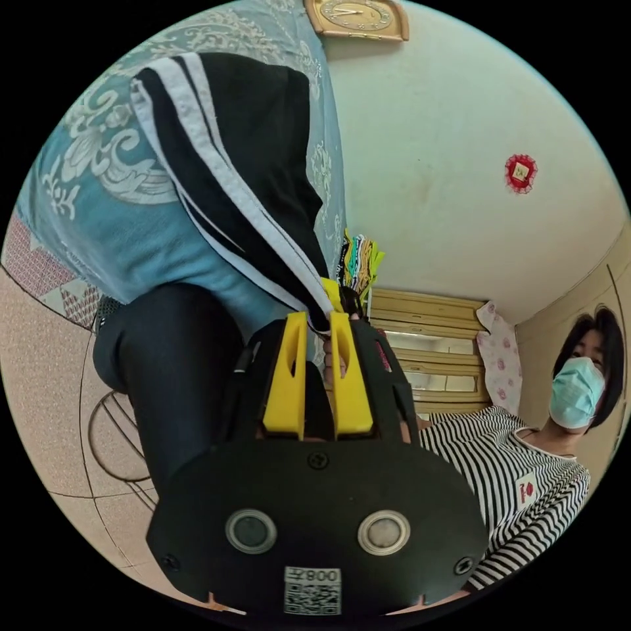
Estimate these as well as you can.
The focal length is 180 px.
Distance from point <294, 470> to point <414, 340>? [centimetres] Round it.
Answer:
Around 200 centimeters
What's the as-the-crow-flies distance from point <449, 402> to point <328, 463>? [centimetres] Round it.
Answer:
Around 210 centimeters
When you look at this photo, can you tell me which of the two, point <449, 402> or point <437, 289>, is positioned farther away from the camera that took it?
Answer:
Point <437, 289>
